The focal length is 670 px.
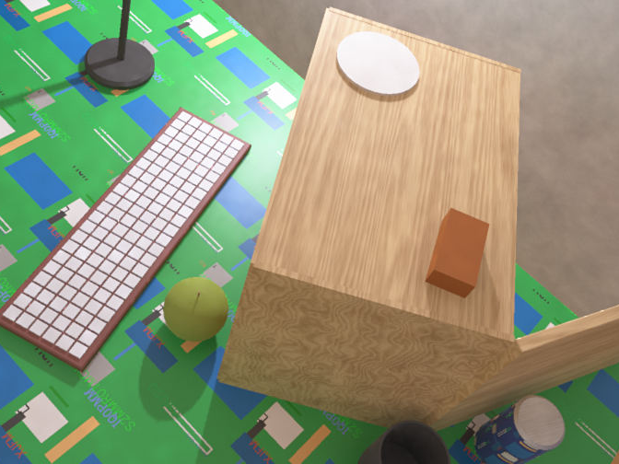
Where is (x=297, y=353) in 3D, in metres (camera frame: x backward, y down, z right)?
(-0.743, 0.136, -0.014)

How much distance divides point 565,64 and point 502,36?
0.413 ft

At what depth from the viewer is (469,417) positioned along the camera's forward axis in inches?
35.06

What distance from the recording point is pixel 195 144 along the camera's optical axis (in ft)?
3.39

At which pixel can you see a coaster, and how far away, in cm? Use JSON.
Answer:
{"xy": [378, 63], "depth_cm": 78.6}

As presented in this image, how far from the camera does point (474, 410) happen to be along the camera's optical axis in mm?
847

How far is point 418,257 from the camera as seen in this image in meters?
0.66

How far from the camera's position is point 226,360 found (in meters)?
0.80

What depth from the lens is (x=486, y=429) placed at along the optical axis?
33.75 inches

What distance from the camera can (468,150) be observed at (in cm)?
74.9

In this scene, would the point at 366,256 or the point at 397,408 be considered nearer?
the point at 366,256

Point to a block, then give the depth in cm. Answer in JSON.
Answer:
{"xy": [458, 253], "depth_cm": 63.8}

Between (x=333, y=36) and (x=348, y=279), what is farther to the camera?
(x=333, y=36)

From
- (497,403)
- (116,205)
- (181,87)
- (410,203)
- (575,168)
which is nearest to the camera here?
(410,203)

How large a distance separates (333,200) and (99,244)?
0.39m

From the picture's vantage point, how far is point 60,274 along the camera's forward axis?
87.2 centimetres

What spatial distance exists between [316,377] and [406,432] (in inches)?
5.38

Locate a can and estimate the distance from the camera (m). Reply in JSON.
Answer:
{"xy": [520, 432], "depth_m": 0.781}

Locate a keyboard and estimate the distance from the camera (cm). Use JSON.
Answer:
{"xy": [122, 241], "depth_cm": 91.7}

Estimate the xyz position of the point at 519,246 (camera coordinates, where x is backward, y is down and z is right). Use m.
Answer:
(-1.457, 0.031, 0.461)

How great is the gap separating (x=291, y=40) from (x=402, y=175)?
1.00 m
